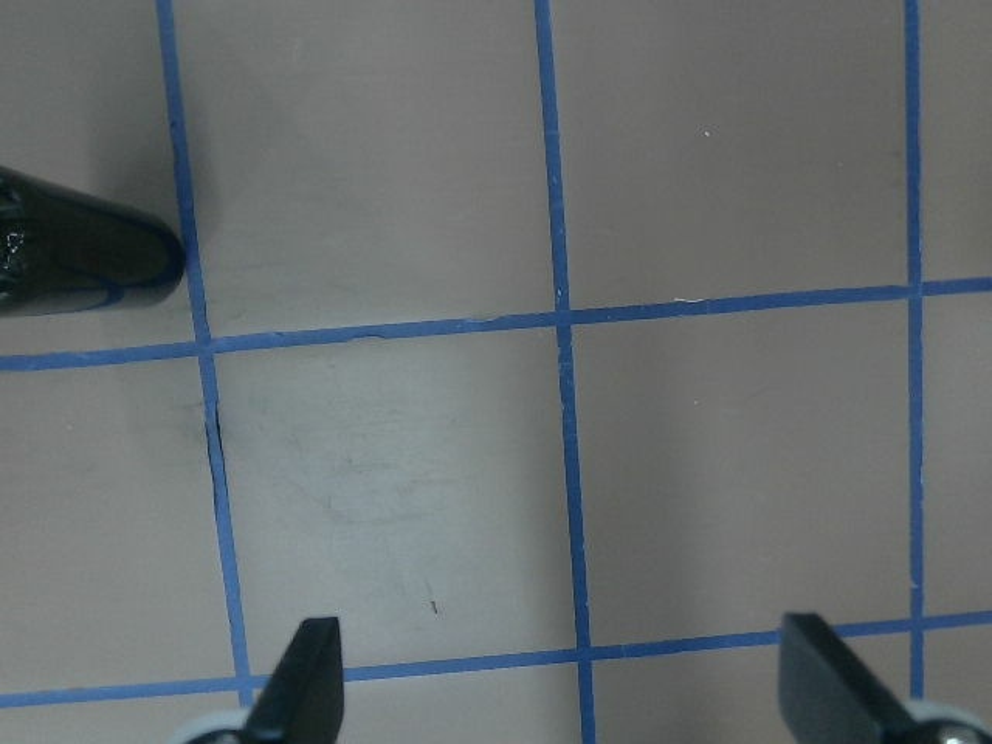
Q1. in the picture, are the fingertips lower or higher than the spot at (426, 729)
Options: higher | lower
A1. higher

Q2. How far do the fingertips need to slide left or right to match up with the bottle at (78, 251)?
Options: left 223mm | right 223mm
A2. left 223mm

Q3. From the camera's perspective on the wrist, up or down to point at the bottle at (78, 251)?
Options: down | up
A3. up

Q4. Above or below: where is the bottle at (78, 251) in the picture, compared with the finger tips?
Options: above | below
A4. above

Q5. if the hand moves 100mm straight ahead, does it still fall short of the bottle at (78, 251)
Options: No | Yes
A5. Yes

